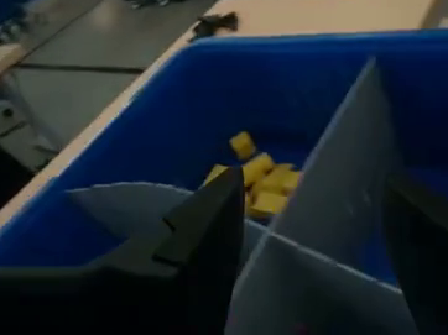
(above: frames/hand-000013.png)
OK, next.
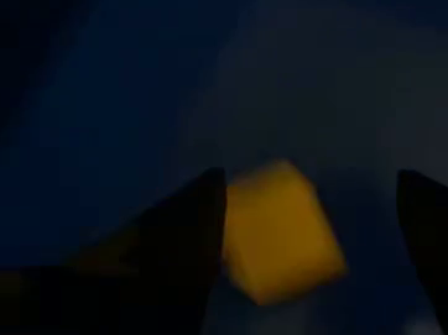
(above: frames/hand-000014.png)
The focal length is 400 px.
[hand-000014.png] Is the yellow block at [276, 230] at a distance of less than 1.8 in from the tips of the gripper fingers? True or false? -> True.
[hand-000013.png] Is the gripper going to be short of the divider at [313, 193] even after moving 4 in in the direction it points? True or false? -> True.
